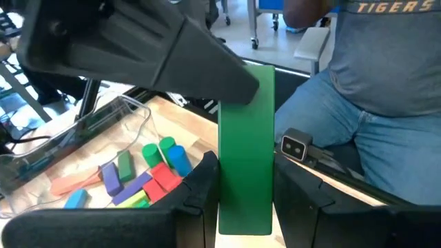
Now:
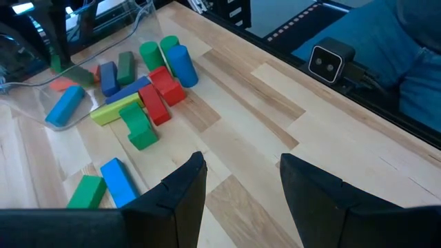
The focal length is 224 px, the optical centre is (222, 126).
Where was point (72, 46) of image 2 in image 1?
[66, 148]
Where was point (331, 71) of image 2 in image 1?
[299, 153]
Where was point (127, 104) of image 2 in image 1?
[136, 203]
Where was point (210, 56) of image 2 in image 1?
[198, 145]
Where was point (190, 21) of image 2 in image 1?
[175, 113]
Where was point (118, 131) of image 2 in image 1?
hidden
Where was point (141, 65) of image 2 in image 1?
[139, 161]
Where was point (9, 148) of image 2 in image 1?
out of view
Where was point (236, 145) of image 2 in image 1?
hidden
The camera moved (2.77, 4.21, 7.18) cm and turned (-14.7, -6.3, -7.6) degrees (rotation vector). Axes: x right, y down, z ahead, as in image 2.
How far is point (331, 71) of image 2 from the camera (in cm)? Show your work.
Match in image 1: (299, 153)
Lens distortion: small
Without the rotation = (299, 153) rotated by (14.7, 6.3, 7.6) degrees = (327, 107)
Shift in y = 107 - 71 = 36 px
Pixels from centre = 107 - 126 = -19 px
Depth = (focal length * move down - pixels from centre * move ahead) / shift = (224 * 4.21 - (-19) * 7.18) / 36 = (943.04 - (-136.42)) / 36 = 1079.46 / 36 = 30.0 cm
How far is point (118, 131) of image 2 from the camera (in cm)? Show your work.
Match in image 1: hidden, so can't triangulate
Depth ~ 33.1 cm
